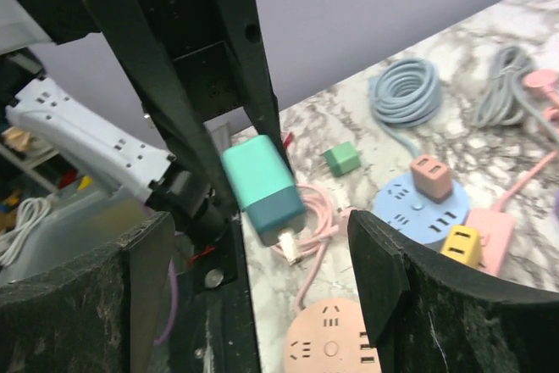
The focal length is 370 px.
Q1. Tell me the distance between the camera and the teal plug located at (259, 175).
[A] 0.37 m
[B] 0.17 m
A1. B

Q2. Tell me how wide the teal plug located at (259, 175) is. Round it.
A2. 0.03 m.

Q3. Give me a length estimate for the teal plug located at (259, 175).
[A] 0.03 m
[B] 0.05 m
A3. B

